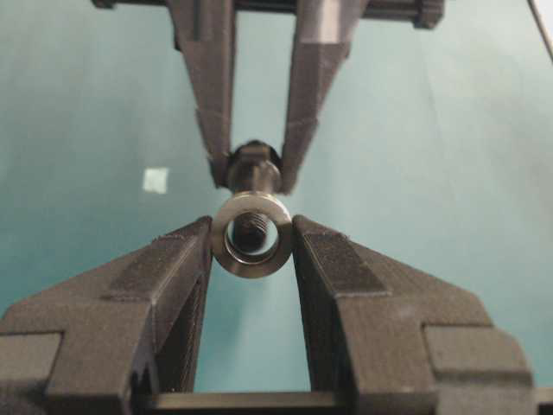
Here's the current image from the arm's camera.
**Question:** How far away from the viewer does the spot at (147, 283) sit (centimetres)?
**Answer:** 8.9 cm from the camera.

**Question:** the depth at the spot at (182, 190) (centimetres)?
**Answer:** The camera is 24.4 cm from the spot at (182, 190).

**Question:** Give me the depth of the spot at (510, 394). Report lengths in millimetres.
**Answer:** About 64 mm.

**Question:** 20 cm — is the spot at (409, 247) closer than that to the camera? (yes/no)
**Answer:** No.

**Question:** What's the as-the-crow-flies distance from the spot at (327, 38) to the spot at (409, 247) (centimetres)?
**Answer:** About 15.0 cm, straight-line.

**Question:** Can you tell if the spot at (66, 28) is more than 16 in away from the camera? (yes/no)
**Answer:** No.

